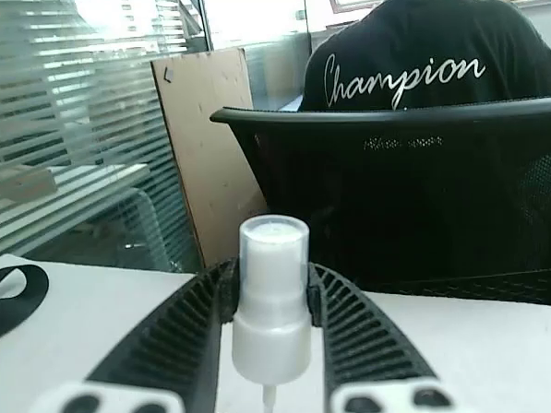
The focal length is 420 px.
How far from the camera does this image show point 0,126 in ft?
2.803

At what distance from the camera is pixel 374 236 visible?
0.526m

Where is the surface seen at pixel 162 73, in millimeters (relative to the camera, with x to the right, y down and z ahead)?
(-256, -304, 961)

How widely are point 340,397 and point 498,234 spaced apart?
0.477 m

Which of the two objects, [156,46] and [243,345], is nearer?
[243,345]

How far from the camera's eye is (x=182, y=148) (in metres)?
1.035

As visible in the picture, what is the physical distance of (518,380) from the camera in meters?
0.323

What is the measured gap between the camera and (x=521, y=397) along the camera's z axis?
30.9 cm

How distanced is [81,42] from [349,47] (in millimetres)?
698

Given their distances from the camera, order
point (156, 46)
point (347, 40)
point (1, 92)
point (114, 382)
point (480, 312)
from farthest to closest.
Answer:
point (156, 46) > point (1, 92) > point (347, 40) > point (480, 312) > point (114, 382)

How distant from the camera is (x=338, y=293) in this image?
0.116 m

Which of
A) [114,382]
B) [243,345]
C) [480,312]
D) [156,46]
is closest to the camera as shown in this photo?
[114,382]

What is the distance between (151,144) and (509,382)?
1062 millimetres

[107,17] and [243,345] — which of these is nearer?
[243,345]

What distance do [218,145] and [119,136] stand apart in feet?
0.829

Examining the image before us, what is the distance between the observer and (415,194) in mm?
480

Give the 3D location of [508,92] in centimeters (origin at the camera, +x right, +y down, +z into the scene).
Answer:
(30.1, -14.8, 53.3)

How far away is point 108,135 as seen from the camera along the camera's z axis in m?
1.069

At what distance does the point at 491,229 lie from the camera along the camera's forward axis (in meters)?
0.481

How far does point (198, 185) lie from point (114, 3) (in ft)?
1.631

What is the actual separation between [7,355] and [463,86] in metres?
0.623

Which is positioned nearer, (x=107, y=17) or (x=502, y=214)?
(x=502, y=214)

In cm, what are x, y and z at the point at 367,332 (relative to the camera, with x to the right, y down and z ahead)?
(2.2, 3.0, 9.8)
